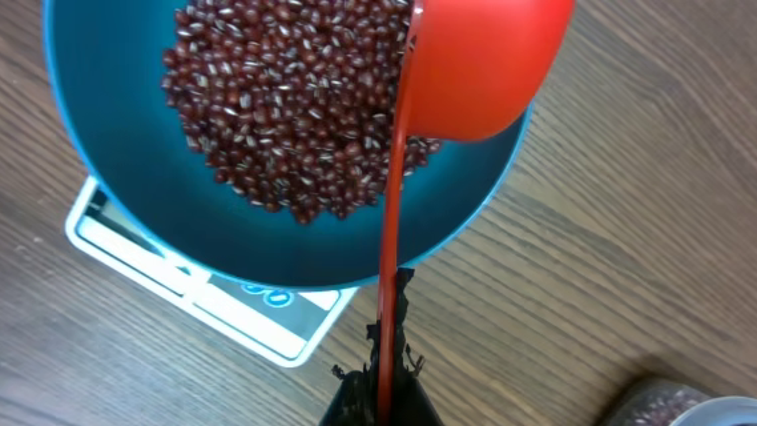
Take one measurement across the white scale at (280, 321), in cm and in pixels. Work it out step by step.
Actual size ≈ 15.4 cm
Edges: (67, 221), (327, 330)
Apparent size = √((327 − 67)² + (330 − 221)²) = 282 px
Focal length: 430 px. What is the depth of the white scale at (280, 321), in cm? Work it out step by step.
Distance = focal length × actual size ÷ apparent size = 430 × 15.4 ÷ 282 = 23.5 cm
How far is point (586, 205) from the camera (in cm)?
27.2
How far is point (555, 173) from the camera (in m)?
0.267
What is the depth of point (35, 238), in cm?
24.7
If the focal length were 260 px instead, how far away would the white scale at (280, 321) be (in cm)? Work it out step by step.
Distance = focal length × actual size ÷ apparent size = 260 × 15.4 ÷ 282 = 14.2 cm
